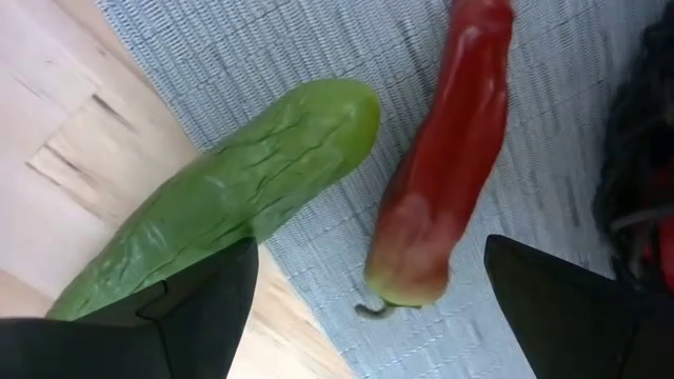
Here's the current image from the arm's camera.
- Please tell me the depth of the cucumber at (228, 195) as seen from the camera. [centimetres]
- approx. 10.7 cm
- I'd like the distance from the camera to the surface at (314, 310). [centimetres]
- approx. 16.8 cm
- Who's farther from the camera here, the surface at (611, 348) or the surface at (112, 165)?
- the surface at (112, 165)
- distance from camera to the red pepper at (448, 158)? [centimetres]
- approx. 12.4 cm
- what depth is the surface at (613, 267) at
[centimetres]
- approx. 17.3 cm
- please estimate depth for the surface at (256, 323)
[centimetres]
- approx. 16.6 cm
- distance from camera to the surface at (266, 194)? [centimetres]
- approx. 10.8 cm
